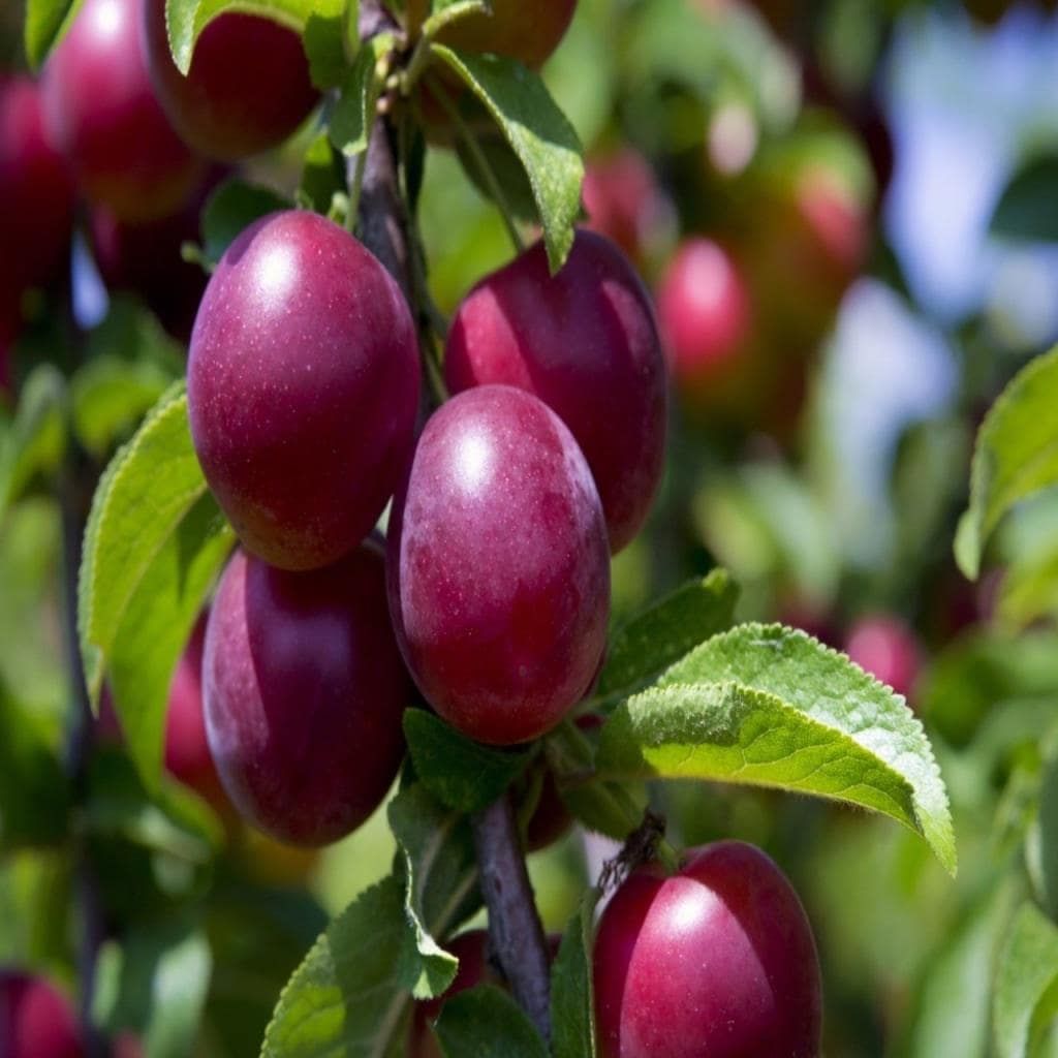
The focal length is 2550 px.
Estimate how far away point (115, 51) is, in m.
0.49
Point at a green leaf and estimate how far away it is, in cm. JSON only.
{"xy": [147, 571], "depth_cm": 40.2}
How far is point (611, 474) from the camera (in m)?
0.37
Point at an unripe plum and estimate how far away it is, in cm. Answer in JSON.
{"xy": [302, 389], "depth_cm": 34.3}
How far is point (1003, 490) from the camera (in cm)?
41.9
